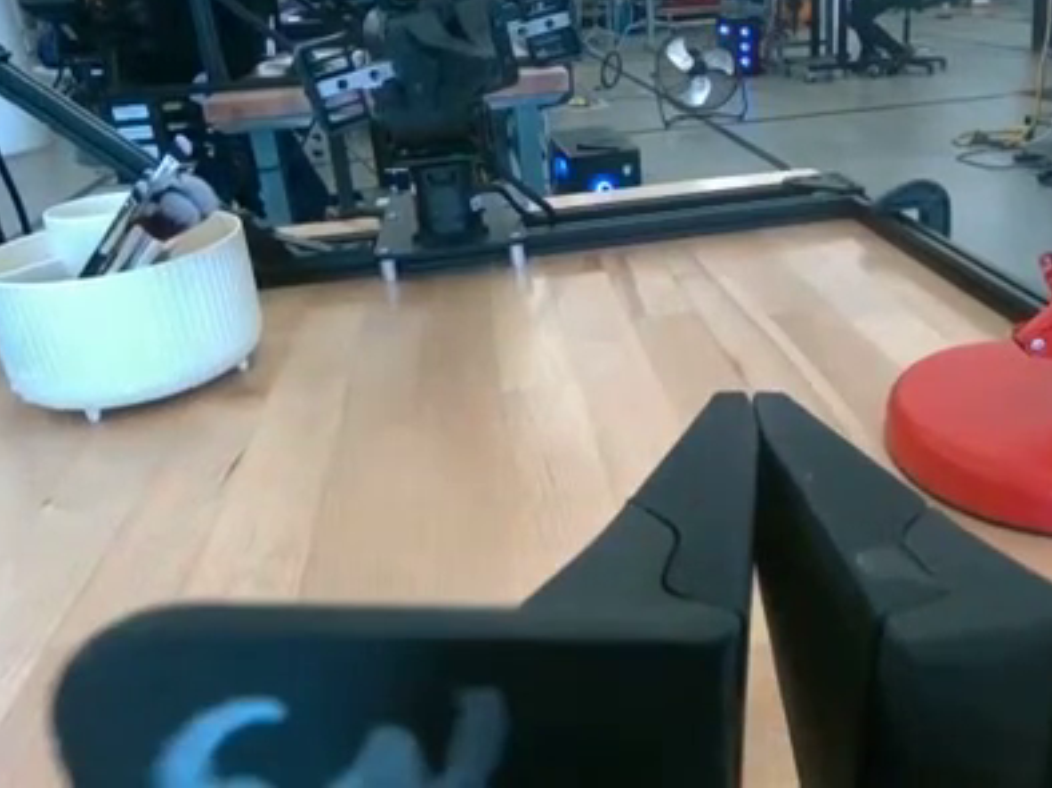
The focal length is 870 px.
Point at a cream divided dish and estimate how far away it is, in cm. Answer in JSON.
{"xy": [118, 337], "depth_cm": 49.1}
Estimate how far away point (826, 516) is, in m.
0.074
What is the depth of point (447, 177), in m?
0.733
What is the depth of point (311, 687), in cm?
3.4
